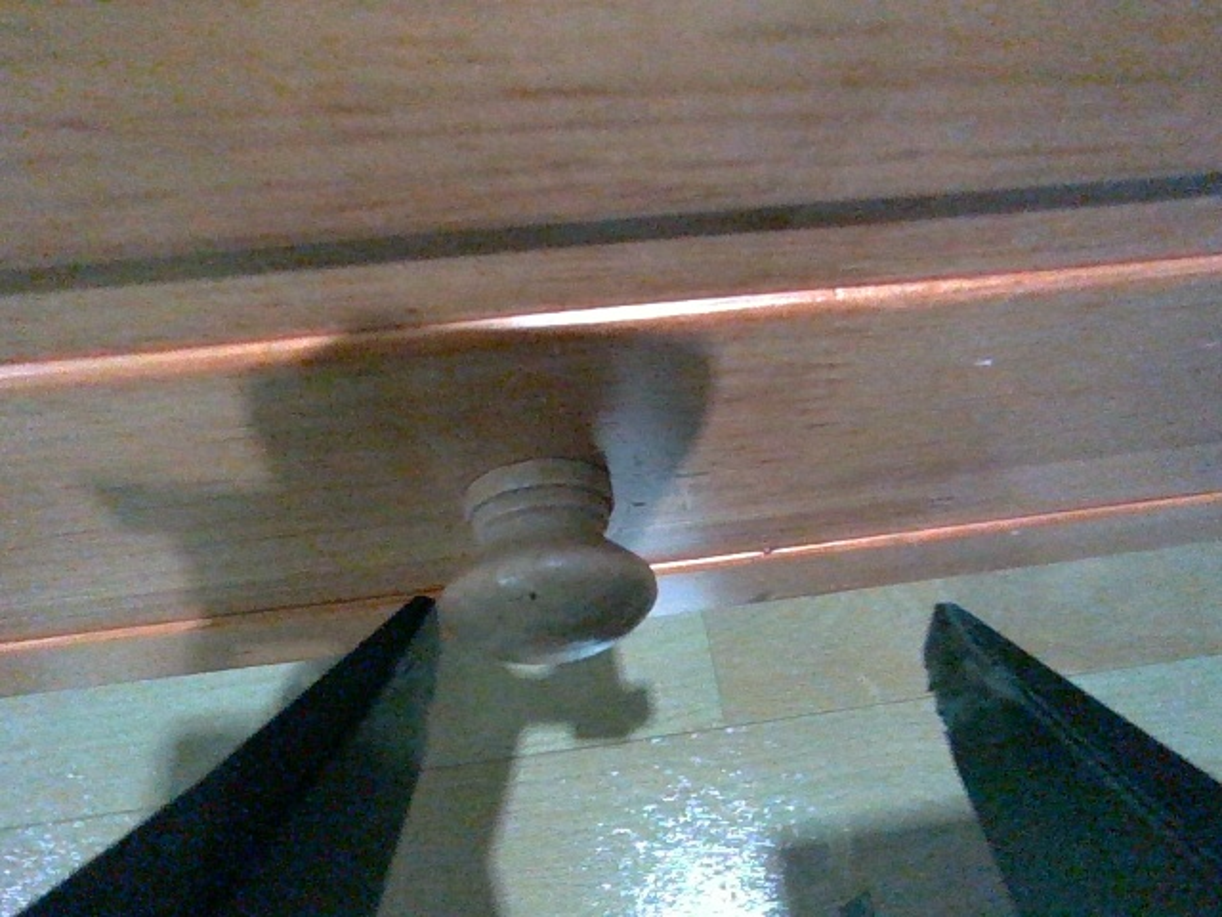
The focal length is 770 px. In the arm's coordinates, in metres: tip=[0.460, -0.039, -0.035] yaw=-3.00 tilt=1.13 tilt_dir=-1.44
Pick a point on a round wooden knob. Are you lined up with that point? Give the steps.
Round wooden knob: pixel (550, 574)
Spot straight below the gripper: (604, 892)
Gap right in the image ≈ -0.016 m
Gap up in the image ≈ -0.004 m
Image right, in the arm's axes = (cos(yaw), sin(yaw)) = (cos(-3.00), sin(-3.00)) = (-0.990, -0.141)
Image up, in the arm's axes = (-sin(yaw), cos(yaw)) = (0.141, -0.990)
Move = gap right × image right + gap up × image up = -0.016 × (-0.990, -0.141) + (-0.004) × (0.141, -0.990) = (0.015, 0.006) m
Goal = tip + move = (0.460, -0.039) + (0.015, 0.006) = (0.475, -0.033) m
Length of the move = √(0.015² + 0.006²) = 0.016 m
Lined up (within 0.02 m)? 0.016 < 0.02, so yes
